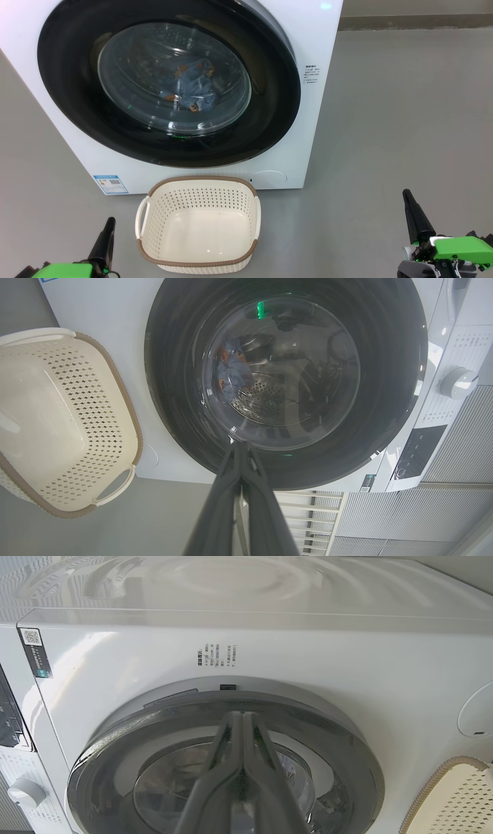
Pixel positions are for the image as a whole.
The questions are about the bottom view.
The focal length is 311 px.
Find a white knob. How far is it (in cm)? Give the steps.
Pixel: (24, 793)
Edges: (14, 783), (39, 804)
Size in pixels = √((39 - 14)² + (804 - 783)²) = 33 px
True size ≈ 4.9 cm
Depth = focal length · true size / size in pixels = 311 · 4.9 / 33 = 46.2 cm
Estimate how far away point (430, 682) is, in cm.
37.5
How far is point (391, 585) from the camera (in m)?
0.49
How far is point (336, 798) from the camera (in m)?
0.43
